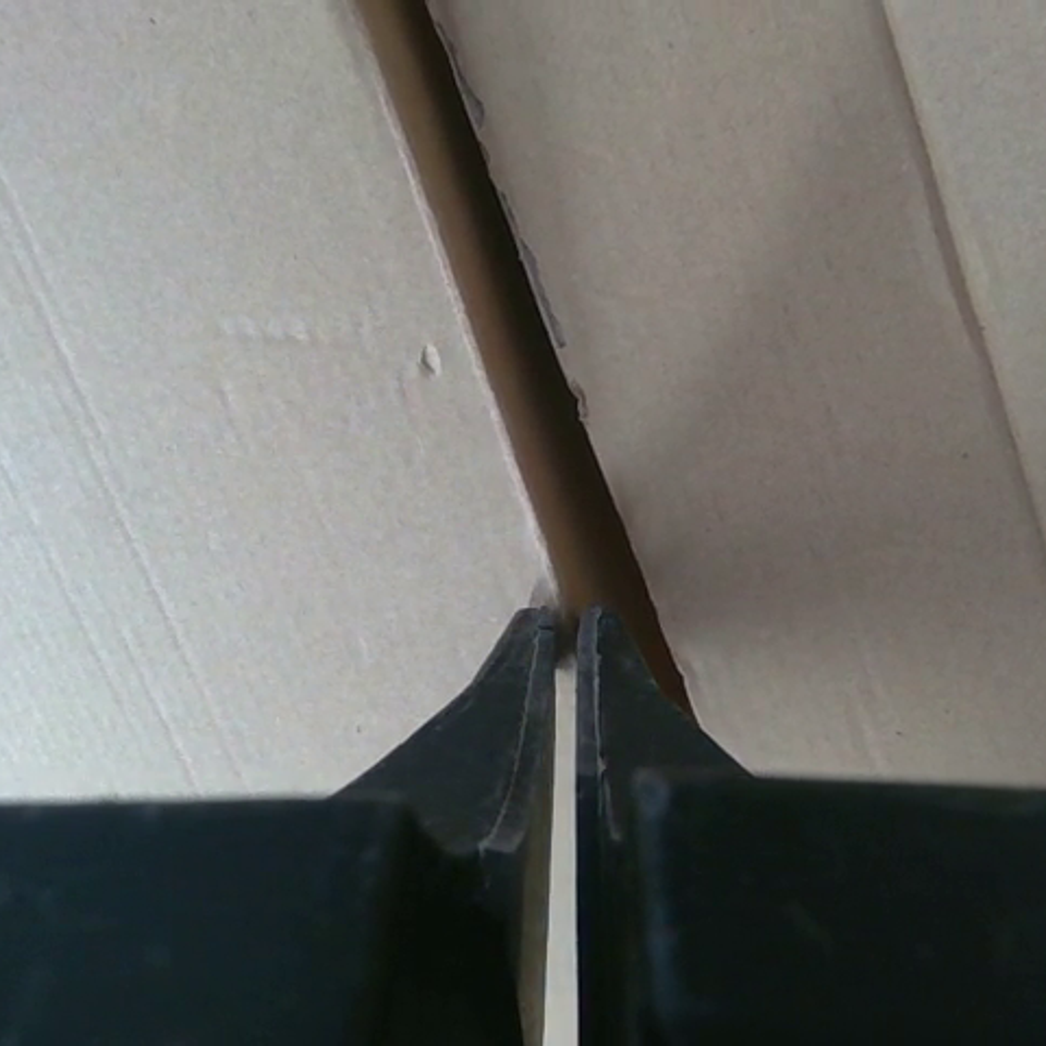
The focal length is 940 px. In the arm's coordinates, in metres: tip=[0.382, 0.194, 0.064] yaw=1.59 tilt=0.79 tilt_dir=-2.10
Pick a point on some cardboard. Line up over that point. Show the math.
Cardboard: pixel (94, 543)
Going straight down, the gripper lands at: (616, 571)
Error right in the picture ≈ -0.096 m
Error up in the picture ≈ -0.007 m, after correcting for the viewing angle (in raw pixels, the point is above the landing spot)
Picture right, in the arm's axes = (cos(yaw), sin(yaw)) = (cos(1.59), sin(1.59)) = (-0.019, 1.000)
Picture up, in the arm's axes = (-sin(yaw), cos(yaw)) = (-1.000, -0.019)
Move = error right · picture right + error up · picture up = -0.096 · (-0.019, 1.000) + (-0.007) · (-1.000, -0.019) = (0.009, -0.096) m
Target = tip + move = (0.382, 0.194) + (0.009, -0.096) = (0.391, 0.098) m
Length of the move = √(0.009² + (-0.096)²) = 0.096 m
Lined up before moving (within 0.02 m)? 0.096 ≥ 0.02, so no
